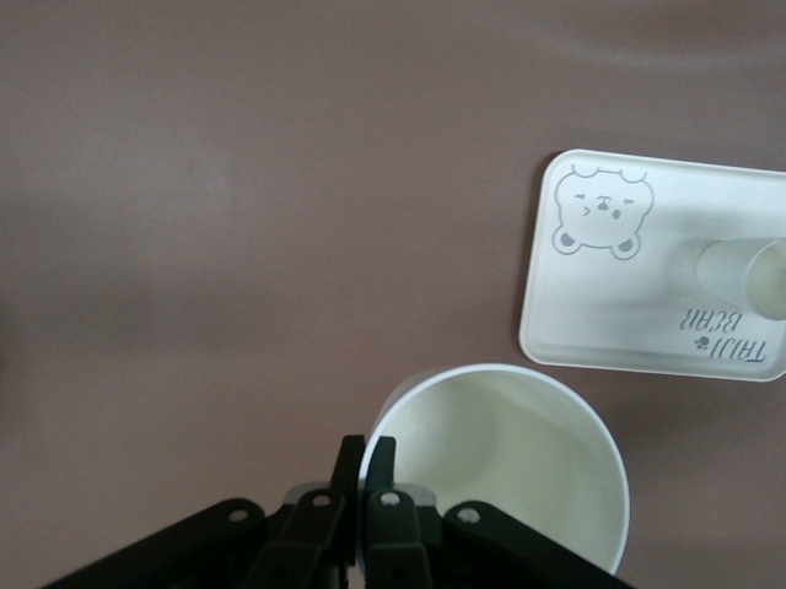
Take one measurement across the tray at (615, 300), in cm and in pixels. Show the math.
Real size ≈ 22.4 cm
Edge pixels: (650, 372), (669, 161)
Size in pixels = √((669 - 650)² + (372 - 161)²) = 212 px
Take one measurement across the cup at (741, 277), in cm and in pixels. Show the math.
Real size ≈ 6.6 cm
Edge pixels: (741, 239), (741, 308)
Size in pixels = 308 - 239 = 69 px
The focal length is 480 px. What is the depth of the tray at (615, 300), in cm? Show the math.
Depth = focal length · real size / size in pixels = 480 · 22.4 / 212 = 50.7 cm
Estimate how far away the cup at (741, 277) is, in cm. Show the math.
Depth = focal length · real size / size in pixels = 480 · 6.6 / 69 = 45.9 cm
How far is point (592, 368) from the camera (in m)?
0.519
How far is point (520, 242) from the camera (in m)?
0.489
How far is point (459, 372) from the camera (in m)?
0.148
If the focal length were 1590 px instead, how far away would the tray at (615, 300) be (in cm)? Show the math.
Depth = focal length · real size / size in pixels = 1590 · 22.4 / 212 = 168.0 cm
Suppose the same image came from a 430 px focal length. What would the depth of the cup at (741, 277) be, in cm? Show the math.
Depth = focal length · real size / size in pixels = 430 · 6.6 / 69 = 41.1 cm
